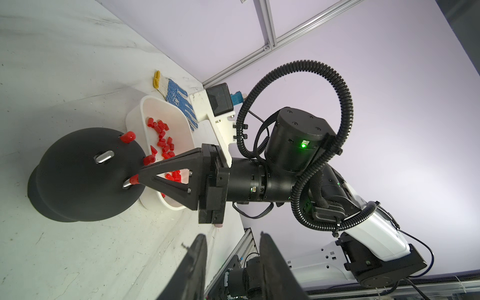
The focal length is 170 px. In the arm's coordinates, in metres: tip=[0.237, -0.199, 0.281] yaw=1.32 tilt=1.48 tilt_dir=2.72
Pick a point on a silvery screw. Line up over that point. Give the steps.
Silvery screw: at (126, 185)
Where the gripper would land: (236, 243)
Error right in the picture ~ -0.007 m
Error up in the picture ~ 0.095 m
Picture right, in the arm's axes = (cos(yaw), sin(yaw)) = (cos(1.32), sin(1.32)) = (0.248, 0.969)
Picture up, in the arm's axes = (-sin(yaw), cos(yaw)) = (-0.969, 0.248)
Move = error right * picture right + error up * picture up = -0.007 * (0.248, 0.969) + 0.095 * (-0.969, 0.248) = (-0.094, 0.017) m
Goal = tip + move = (0.237, -0.199) + (-0.094, 0.017) = (0.143, -0.182) m
Distance to move = sqrt((-0.094)**2 + 0.017**2) = 0.096 m
Lined up to begin with (within 0.02 m)? 0.096 >= 0.02, so no
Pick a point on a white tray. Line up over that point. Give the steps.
White tray: at (134, 116)
Where the gripper would land: (236, 243)
Error right in the picture ~ -0.038 m
Error up in the picture ~ 0.272 m
Picture right, in the arm's axes = (cos(yaw), sin(yaw)) = (cos(1.32), sin(1.32)) = (0.248, 0.969)
Picture up, in the arm's axes = (-sin(yaw), cos(yaw)) = (-0.969, 0.248)
Move = error right * picture right + error up * picture up = -0.038 * (0.248, 0.969) + 0.272 * (-0.969, 0.248) = (-0.273, 0.031) m
Goal = tip + move = (0.237, -0.199) + (-0.273, 0.031) = (-0.036, -0.168) m
Distance to move = sqrt((-0.273)**2 + 0.031**2) = 0.275 m
Lined up to begin with (within 0.02 m)? 0.275 >= 0.02, so no
